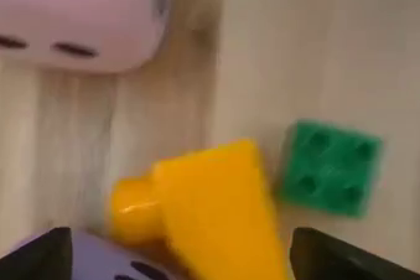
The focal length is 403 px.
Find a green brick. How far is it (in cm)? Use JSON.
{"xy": [331, 167], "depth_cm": 14.7}
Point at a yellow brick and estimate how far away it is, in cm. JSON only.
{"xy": [217, 242], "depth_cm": 14.1}
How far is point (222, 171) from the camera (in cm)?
14.2
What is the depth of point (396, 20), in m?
0.167
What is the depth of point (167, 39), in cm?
17.6
